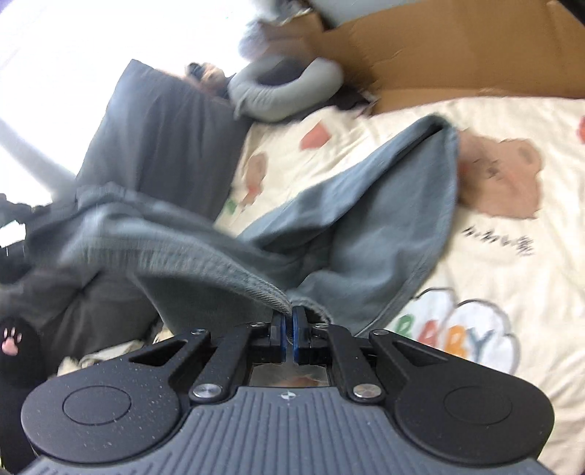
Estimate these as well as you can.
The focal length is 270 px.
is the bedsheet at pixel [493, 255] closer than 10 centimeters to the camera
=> No.
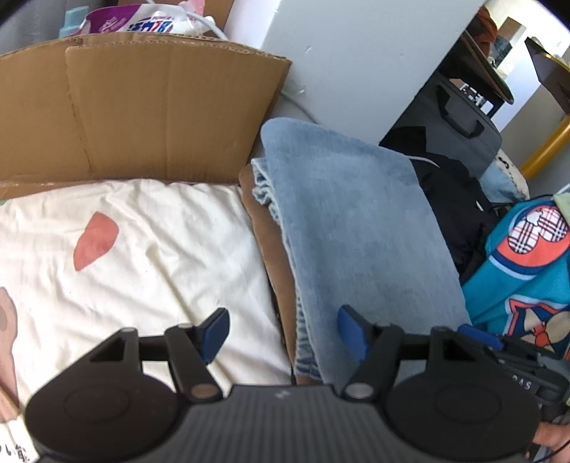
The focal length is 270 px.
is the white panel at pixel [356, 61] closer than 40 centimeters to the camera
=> Yes.
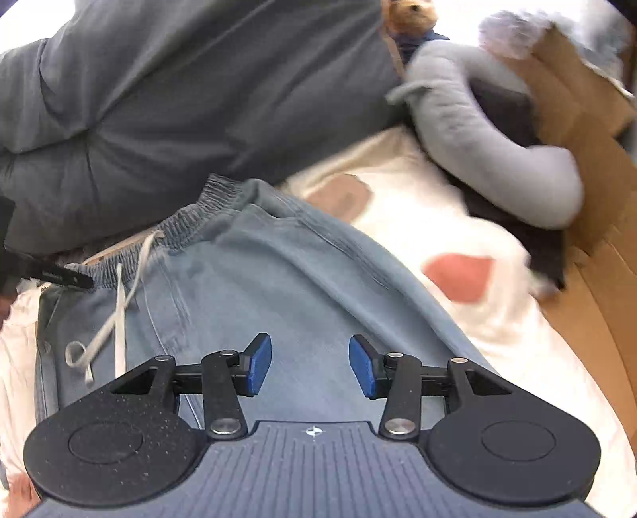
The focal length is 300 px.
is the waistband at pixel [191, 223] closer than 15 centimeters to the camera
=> No.
